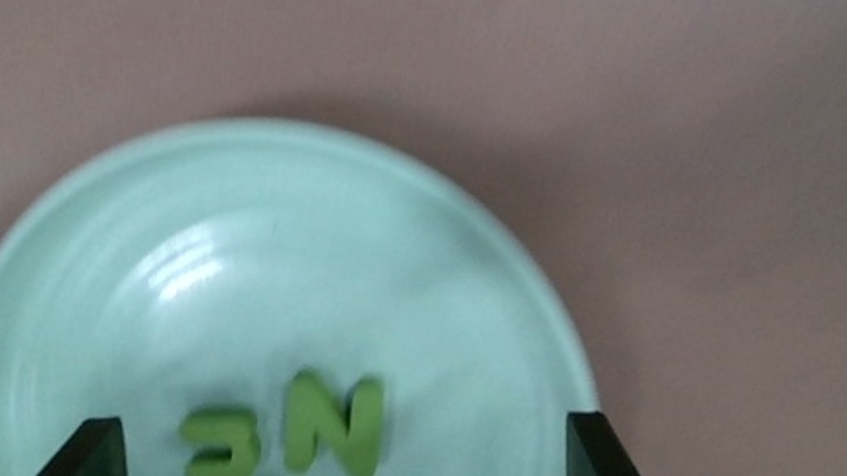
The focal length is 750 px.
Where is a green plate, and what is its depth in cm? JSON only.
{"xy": [219, 267], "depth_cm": 23.8}
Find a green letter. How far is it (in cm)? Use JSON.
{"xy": [318, 418], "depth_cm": 23.8}
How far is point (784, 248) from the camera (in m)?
0.226
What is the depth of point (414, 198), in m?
0.217
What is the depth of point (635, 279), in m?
0.232
